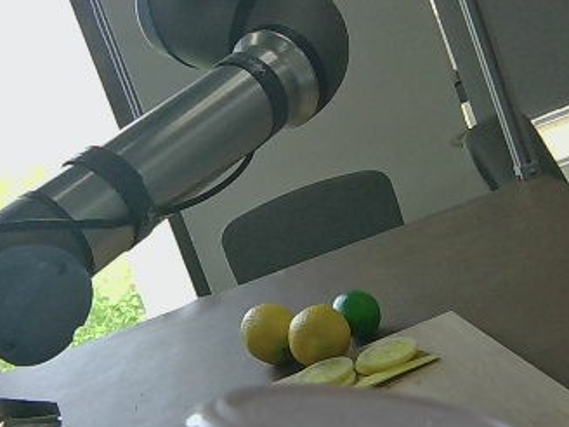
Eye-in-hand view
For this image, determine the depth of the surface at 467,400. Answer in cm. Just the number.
64.9
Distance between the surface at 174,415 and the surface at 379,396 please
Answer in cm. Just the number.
82.2
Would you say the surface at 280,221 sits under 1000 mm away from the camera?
no
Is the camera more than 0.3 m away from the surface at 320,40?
yes
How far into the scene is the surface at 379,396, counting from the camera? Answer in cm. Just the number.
10.8
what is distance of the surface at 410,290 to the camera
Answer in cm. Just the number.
101.6
